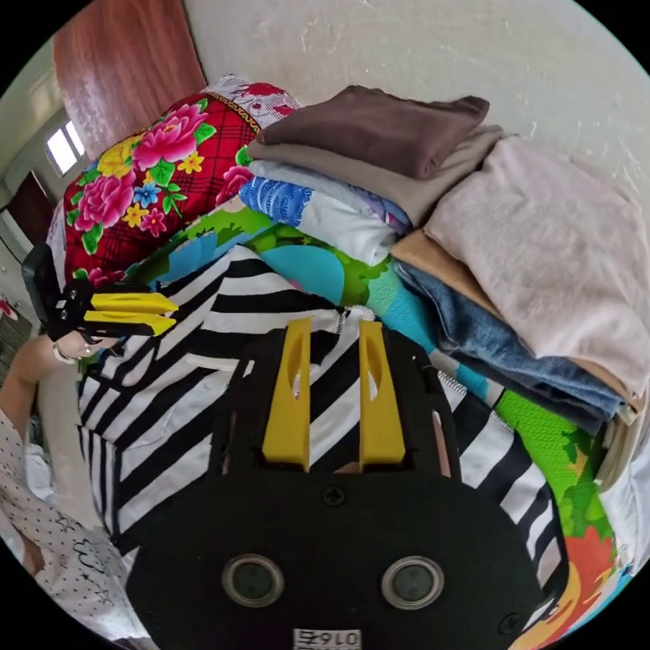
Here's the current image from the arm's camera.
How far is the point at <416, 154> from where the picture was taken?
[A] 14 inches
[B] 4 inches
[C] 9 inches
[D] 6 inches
C
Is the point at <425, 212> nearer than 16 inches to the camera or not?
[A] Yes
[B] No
A
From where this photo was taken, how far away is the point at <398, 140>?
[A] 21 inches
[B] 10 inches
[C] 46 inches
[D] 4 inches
B
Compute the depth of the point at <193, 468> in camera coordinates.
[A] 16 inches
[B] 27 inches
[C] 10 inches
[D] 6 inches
C
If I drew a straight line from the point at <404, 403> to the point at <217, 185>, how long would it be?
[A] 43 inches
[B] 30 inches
B
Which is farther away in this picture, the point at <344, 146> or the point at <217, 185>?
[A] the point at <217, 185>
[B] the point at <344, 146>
A
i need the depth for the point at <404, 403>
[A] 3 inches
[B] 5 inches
A
